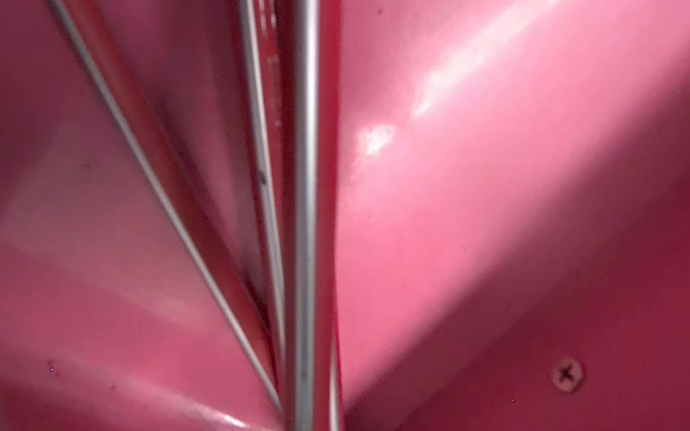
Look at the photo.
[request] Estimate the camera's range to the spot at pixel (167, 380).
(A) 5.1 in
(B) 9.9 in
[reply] (A) 5.1 in
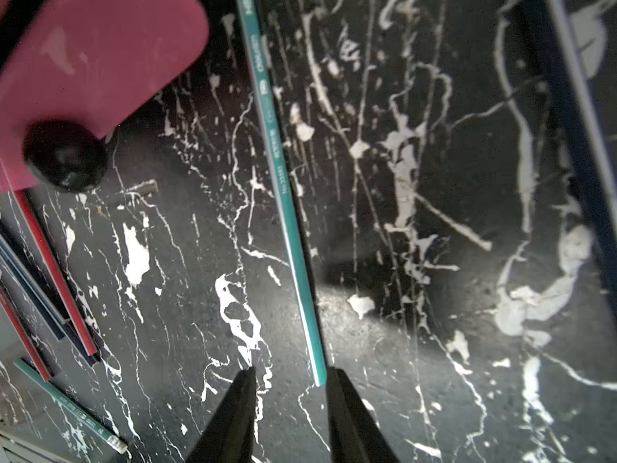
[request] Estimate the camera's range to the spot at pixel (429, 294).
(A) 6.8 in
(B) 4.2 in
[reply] (B) 4.2 in
